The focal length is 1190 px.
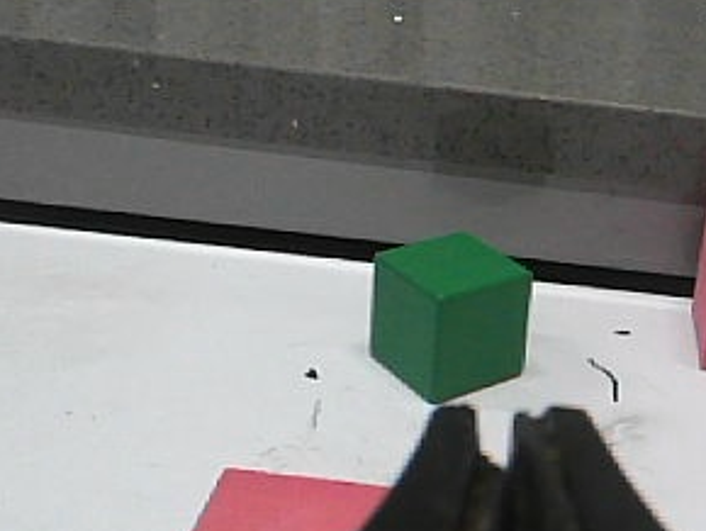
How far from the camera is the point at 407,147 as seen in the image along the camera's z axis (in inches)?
22.59

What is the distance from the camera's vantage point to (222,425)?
0.468 m

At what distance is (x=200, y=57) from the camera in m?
0.577

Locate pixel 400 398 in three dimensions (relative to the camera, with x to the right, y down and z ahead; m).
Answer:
(0.019, 0.053, 0.485)

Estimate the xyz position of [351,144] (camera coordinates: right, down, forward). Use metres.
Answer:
(-0.001, -0.058, 0.579)

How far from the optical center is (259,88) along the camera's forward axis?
1.886 feet

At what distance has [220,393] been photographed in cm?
48.7

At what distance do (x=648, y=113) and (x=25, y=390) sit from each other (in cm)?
29.0

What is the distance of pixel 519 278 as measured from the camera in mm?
478

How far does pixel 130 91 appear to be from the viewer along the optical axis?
1.934 feet

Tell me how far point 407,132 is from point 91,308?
162mm

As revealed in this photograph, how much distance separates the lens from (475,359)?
1.587 ft

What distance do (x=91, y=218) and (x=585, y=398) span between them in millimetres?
278

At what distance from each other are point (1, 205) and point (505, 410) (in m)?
0.298

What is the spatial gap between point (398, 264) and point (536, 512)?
38.5 centimetres

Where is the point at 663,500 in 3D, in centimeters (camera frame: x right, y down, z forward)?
(11.3, 8.6, 42.8)

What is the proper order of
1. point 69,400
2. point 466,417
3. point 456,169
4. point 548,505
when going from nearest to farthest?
point 548,505 → point 466,417 → point 69,400 → point 456,169

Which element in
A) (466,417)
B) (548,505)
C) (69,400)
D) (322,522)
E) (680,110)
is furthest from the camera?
(680,110)

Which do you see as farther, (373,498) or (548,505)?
(373,498)

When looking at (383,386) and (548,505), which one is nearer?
(548,505)

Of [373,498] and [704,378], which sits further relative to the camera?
[704,378]

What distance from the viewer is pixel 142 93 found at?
58.9 cm

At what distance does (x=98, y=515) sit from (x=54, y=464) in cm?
3.5
